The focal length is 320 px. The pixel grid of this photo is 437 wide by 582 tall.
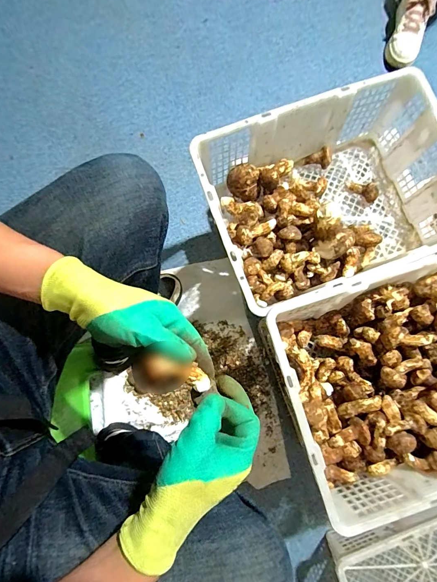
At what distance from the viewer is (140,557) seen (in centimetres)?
25.8

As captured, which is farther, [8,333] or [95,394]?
[95,394]

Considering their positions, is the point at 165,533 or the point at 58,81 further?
the point at 58,81

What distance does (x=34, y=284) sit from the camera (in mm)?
335

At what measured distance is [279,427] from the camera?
81.7 centimetres

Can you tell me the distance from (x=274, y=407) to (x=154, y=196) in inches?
24.95

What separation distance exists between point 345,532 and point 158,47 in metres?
1.375

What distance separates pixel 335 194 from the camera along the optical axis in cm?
78.4

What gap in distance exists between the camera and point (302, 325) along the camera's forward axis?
0.635 metres

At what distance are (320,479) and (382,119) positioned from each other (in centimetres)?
79.1

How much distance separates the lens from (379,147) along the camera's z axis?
32.99 inches

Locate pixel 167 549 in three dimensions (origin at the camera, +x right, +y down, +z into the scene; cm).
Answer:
(-4.4, 22.8, 26.5)

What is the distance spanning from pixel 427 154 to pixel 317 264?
33.6cm

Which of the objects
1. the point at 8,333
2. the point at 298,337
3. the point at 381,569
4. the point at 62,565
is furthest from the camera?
the point at 381,569

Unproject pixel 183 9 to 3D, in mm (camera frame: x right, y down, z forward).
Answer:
(-115, -931, 1167)

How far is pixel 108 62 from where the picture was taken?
111.4 cm

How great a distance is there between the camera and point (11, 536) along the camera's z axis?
0.330 metres

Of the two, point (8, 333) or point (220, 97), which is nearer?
point (8, 333)

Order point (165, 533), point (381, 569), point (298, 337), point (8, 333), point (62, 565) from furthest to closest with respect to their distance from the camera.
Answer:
point (381, 569), point (298, 337), point (8, 333), point (62, 565), point (165, 533)

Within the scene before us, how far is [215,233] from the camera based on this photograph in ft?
3.117

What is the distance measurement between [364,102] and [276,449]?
2.733ft

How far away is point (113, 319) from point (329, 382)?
47.4 centimetres

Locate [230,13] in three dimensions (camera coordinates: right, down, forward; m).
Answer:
(0.044, -0.916, 1.160)
